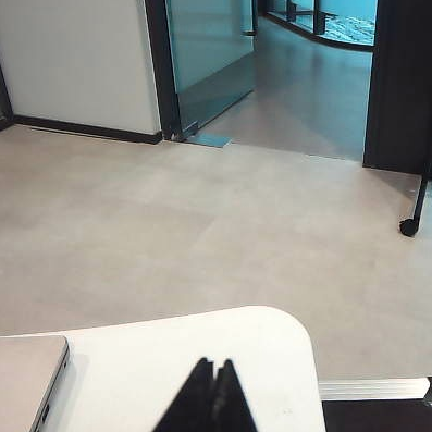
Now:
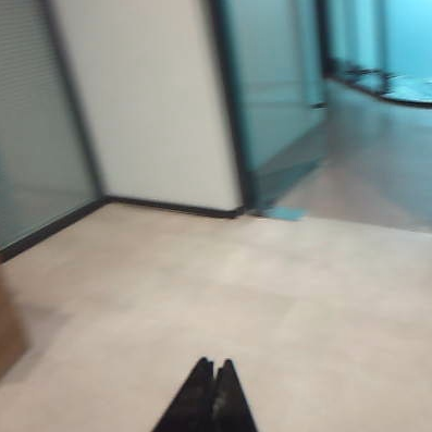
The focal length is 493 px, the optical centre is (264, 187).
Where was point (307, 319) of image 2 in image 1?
[225, 235]
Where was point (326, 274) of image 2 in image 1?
[247, 195]
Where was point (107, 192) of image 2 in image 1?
[14, 112]
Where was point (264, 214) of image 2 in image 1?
[188, 140]
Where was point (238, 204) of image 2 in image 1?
[161, 128]
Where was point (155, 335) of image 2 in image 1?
[62, 250]
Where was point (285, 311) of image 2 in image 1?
[203, 228]
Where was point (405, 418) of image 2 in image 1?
[315, 319]
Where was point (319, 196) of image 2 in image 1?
[244, 125]
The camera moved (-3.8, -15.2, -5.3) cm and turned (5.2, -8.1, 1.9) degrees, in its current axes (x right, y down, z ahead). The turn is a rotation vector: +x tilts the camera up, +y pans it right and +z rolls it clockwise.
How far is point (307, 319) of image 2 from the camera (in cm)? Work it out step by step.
Same point in image 1: (225, 235)
Lens distortion: small
Without the rotation = (225, 235) rotated by (-5.2, 8.1, -1.9) degrees = (297, 281)
Disparity in y = 281 - 319 = -38 px
Pixels from centre = 281 - 187 = 94 px
Depth = (focal length * move down - pixels from centre * move ahead) / disparity = (493 * (-15.2) - 94 * (-5.3)) / (-38) = (-7493.6 - (-498.2)) / (-38) = -6995.4 / (-38) = 184.1 cm
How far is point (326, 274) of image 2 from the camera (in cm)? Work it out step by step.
Same point in image 1: (247, 195)
Lens distortion: small
Without the rotation = (247, 195) rotated by (-5.2, 8.1, -1.9) degrees = (318, 240)
Disparity in y = 240 - 274 = -34 px
Pixels from centre = 240 - 187 = 53 px
Depth = (focal length * move down - pixels from centre * move ahead) / disparity = (493 * (-15.2) - 53 * (-5.3)) / (-34) = (-7493.6 - (-280.9)) / (-34) = -7212.7 / (-34) = 212.1 cm
